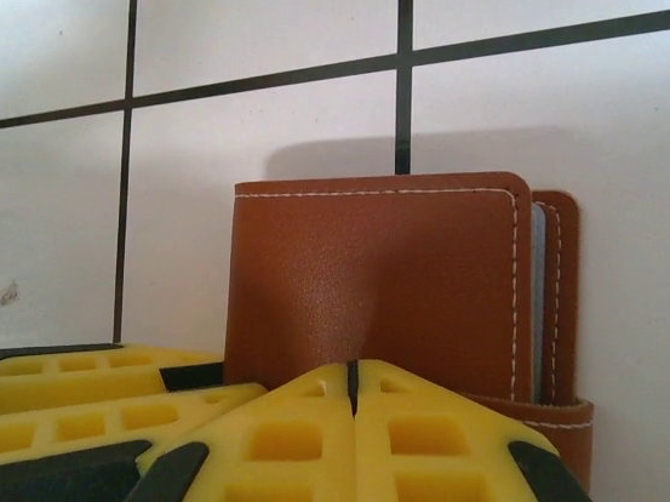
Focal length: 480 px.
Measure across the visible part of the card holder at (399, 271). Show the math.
Actual size ~ 7.3 cm
Opposite edges: (229, 308), (575, 330)
Size in the image = sqrt((575 - 229)**2 + (330 - 308)**2) = 347 px
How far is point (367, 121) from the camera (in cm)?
11.1
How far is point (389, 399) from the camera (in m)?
0.07
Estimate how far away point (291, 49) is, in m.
0.12
